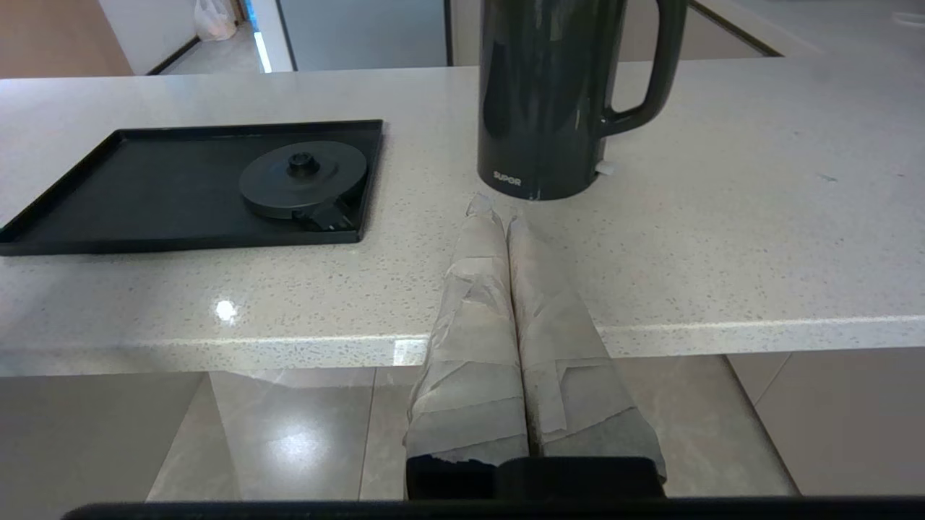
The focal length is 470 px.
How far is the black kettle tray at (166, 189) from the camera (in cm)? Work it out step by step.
Real size ~ 33.6 cm
Endpoints: (42, 194), (372, 181)
Apparent size = sqrt((372 - 42)**2 + (194 - 181)**2) = 330 px
Distance = focal length * real size / apparent size = 470 * 33.6 / 330 = 47.9 cm
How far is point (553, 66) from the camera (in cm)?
39.3
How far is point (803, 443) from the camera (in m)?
1.050
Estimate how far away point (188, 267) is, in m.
0.406
